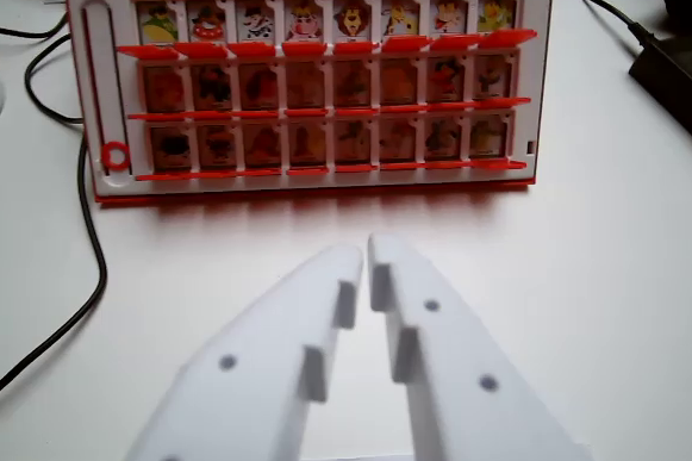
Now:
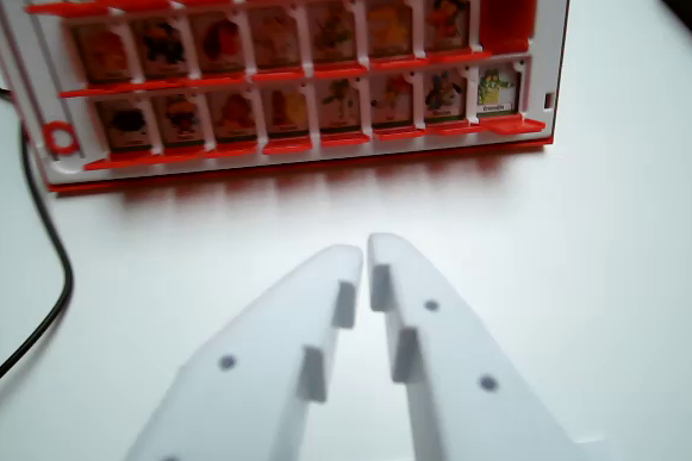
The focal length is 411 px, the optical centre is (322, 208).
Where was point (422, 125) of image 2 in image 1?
[422, 161]
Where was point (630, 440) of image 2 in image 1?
[613, 448]
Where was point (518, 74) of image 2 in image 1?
[504, 125]
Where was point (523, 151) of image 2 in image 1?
[509, 190]
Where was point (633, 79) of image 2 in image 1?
[606, 139]
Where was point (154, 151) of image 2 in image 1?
[192, 171]
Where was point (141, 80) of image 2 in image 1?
[192, 111]
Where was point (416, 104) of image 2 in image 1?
[418, 144]
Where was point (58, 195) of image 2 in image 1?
[104, 207]
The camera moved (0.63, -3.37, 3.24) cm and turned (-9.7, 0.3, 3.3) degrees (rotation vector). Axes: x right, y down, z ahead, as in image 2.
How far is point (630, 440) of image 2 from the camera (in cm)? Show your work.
Same point in image 1: (613, 448)
Lens distortion: small
With the camera's turn undone = (613, 448) rotated by (9.7, -0.3, -3.3) degrees = (599, 347)
Disparity in y = 347 - 440 = -93 px
Pixels from centre = 347 - 208 = 139 px
Depth = (focal length * move down - pixels from centre * move ahead) / disparity = (411 * (-3.37) - 139 * 3.24) / (-93) = (-1385.07 - 450.36) / (-93) = -1835.43 / (-93) = 19.7 cm
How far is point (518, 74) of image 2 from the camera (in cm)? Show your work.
Same point in image 1: (504, 125)
Lens distortion: small
With the camera's turn undone = (504, 125) rotated by (9.7, -0.3, -3.3) degrees = (504, 38)
Disparity in y = 38 - 74 = -36 px
Pixels from centre = 38 - 208 = -170 px
Depth = (focal length * move down - pixels from centre * move ahead) / disparity = (411 * (-3.37) - (-170) * 3.24) / (-36) = (-1385.07 - (-550.8)) / (-36) = -834.27 / (-36) = 23.2 cm
